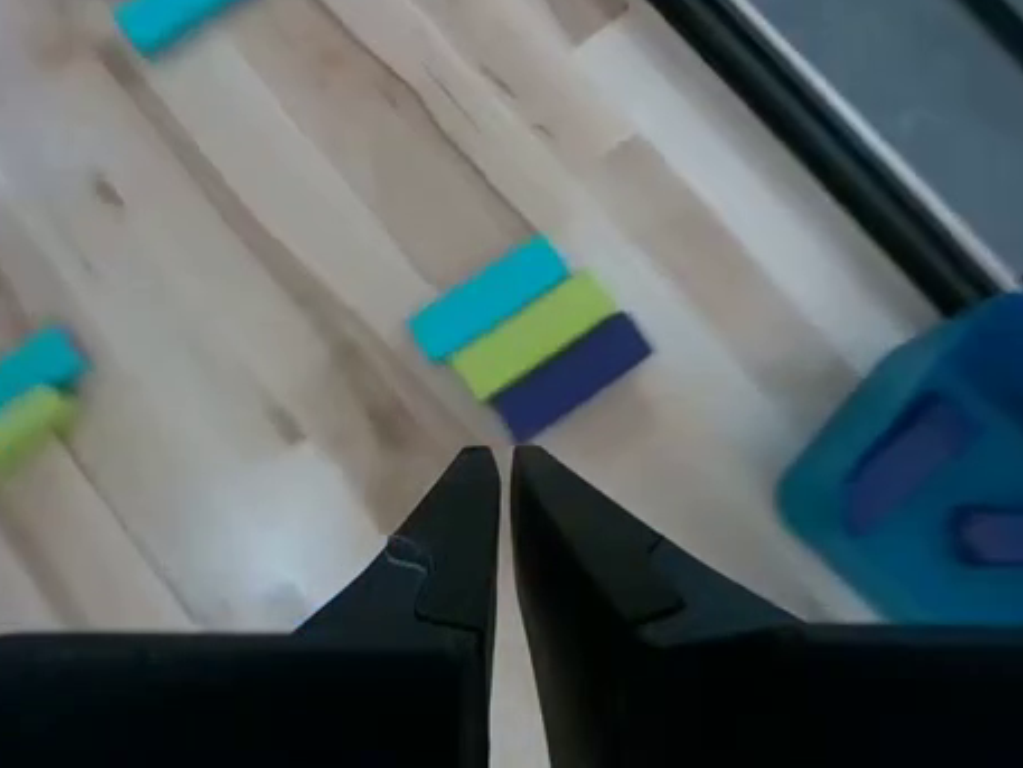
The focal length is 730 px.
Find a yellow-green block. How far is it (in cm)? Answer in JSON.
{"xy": [567, 312], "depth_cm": 33.2}
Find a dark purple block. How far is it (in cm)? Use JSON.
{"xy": [607, 352], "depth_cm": 32.9}
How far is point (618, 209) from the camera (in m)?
0.356
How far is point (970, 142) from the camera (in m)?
1.295
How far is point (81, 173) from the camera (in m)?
0.350
